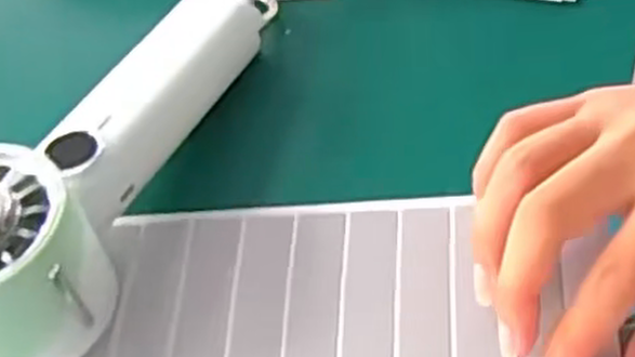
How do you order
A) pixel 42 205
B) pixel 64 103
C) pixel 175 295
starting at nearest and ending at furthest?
pixel 42 205 → pixel 175 295 → pixel 64 103

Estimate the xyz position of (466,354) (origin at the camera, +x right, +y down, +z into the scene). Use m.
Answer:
(0.055, 0.065, 0.310)

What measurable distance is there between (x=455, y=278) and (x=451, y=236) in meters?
0.02

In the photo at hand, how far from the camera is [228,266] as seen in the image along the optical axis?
0.35m

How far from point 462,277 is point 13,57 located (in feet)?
1.04

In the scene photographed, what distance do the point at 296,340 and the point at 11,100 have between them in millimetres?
283

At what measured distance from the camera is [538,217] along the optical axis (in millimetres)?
269

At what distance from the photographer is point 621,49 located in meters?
0.36

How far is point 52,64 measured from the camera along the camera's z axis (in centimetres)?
51.5

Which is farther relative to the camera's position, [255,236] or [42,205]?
[255,236]

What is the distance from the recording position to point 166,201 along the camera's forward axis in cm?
36.8

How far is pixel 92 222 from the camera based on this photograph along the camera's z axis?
328mm

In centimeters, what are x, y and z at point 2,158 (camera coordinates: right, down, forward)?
(-10.8, -0.8, 32.1)

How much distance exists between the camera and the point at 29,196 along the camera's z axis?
0.31 m

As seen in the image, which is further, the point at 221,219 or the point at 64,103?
the point at 64,103

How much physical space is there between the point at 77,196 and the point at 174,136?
1.88 inches

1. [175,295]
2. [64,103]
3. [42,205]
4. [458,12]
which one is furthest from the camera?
[64,103]

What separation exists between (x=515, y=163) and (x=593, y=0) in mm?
134

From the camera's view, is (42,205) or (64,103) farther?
(64,103)

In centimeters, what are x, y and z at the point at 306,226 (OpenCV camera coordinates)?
(-0.3, 1.9, 34.8)

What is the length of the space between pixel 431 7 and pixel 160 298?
0.17 metres

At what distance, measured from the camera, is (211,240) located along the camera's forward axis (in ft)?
1.16

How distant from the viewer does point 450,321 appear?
31.8 cm
